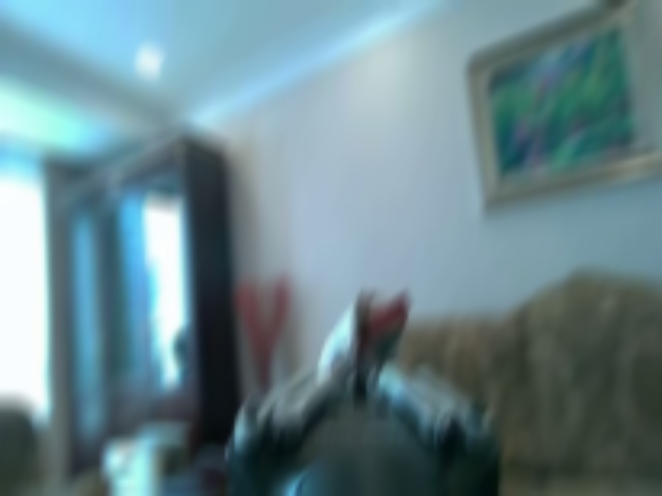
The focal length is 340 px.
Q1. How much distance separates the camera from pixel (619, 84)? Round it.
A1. From the viewpoint of this photo, pixel (619, 84) is 1.6 m away.

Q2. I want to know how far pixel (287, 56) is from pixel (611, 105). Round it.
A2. A straight line from pixel (287, 56) to pixel (611, 105) would be 2.0 m long.

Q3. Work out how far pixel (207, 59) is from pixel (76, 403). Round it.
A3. As the crow flies, pixel (207, 59) to pixel (76, 403) is 2.4 m.

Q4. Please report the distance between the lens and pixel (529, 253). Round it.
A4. Relative to the camera, pixel (529, 253) sits at a depth of 1.7 m.

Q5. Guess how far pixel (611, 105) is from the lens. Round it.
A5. In this image, the depth of pixel (611, 105) is roughly 1.6 m.

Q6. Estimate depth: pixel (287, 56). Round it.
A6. In this image, the depth of pixel (287, 56) is roughly 2.4 m.

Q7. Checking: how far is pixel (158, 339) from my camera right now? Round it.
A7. Relative to the camera, pixel (158, 339) sits at a depth of 2.4 m.

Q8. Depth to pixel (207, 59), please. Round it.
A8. The estimated depth of pixel (207, 59) from the camera is 2.5 m.

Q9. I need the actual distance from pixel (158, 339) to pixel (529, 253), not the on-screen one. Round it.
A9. The distance separating pixel (158, 339) and pixel (529, 253) is roughly 2.4 m.

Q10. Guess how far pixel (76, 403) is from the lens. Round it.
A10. Pixel (76, 403) is at a depth of 2.8 m.

